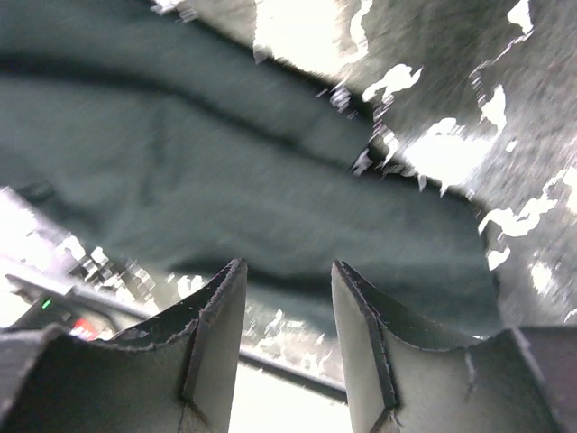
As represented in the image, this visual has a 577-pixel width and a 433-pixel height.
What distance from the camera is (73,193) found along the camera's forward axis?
0.251 meters

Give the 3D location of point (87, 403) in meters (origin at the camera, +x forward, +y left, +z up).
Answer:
(0.042, 0.025, -0.022)

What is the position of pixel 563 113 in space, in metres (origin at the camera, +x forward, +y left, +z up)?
(0.135, -0.105, 0.041)

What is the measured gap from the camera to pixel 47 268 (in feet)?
1.461

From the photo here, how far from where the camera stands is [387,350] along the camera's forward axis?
6.7 centimetres

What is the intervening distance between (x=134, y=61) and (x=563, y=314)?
266 millimetres

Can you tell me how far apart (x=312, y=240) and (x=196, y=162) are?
8.0cm

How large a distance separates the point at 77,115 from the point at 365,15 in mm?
155

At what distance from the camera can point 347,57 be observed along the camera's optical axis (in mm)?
152

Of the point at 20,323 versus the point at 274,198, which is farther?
the point at 20,323

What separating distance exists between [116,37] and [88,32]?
1.5cm

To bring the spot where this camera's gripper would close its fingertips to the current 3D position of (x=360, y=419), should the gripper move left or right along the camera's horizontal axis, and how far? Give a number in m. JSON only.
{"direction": "right", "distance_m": 0.020}

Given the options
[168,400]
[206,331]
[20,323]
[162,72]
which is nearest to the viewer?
[168,400]

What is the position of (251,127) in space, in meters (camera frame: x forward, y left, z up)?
(0.177, 0.020, 0.047)

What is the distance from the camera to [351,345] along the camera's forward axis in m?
0.106

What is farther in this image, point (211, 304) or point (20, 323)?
point (20, 323)

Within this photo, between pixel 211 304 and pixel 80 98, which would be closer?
pixel 211 304

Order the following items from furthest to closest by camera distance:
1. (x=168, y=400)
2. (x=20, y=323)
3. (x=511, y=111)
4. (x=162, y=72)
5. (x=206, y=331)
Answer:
(x=20, y=323), (x=162, y=72), (x=511, y=111), (x=206, y=331), (x=168, y=400)

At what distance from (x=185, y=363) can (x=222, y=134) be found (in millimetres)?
135

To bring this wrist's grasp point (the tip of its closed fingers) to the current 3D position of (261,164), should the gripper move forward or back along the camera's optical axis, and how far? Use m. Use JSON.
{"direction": "forward", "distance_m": 0.034}

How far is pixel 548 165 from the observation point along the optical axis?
148 mm

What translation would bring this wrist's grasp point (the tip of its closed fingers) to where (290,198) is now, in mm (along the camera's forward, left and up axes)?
(42, -1, 31)

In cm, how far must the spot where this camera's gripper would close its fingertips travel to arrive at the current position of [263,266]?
9.1

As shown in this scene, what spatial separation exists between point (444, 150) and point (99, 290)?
16.47 inches

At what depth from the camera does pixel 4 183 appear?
0.296 m

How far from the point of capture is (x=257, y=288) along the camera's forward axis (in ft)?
0.790

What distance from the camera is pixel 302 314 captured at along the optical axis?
242mm
